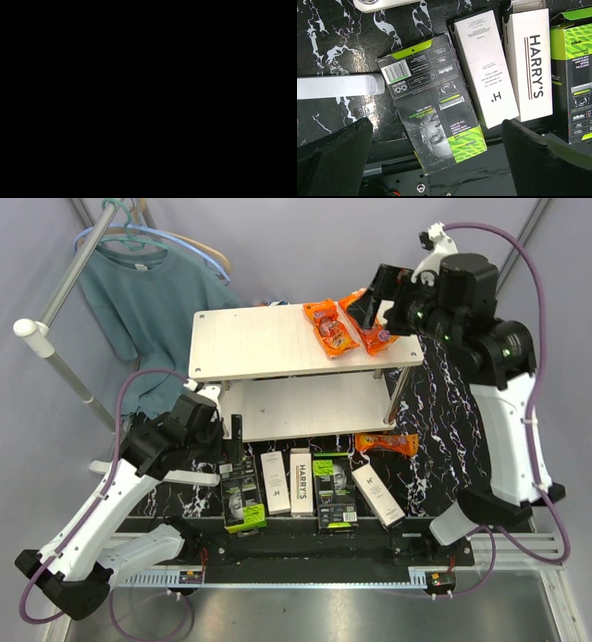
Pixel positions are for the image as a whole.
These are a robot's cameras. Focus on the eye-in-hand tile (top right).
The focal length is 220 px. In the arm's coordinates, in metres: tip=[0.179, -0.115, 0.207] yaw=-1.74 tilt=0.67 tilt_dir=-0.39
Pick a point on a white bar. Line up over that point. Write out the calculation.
White bar: pixel (322, 87)
Going straight down, the gripper lands at: (420, 86)
Gap right in the picture ≈ -0.132 m
Gap up in the picture ≈ -0.005 m
Picture right, in the arm's axes = (cos(yaw), sin(yaw)) = (cos(-1.74), sin(-1.74)) = (-0.168, -0.986)
Picture up, in the arm's axes = (-sin(yaw), cos(yaw)) = (0.986, -0.168)
Move = gap right × picture right + gap up × picture up = -0.132 × (-0.168, -0.986) + (-0.005) × (0.986, -0.168) = (0.017, 0.131) m
New position = tip + move = (0.179, -0.115) + (0.017, 0.131) = (0.196, 0.016) m
Distance to move = √(0.017² + 0.131²) = 0.132 m
Lined up to begin with (within 0.02 m)? 0.132 ≥ 0.02, so no
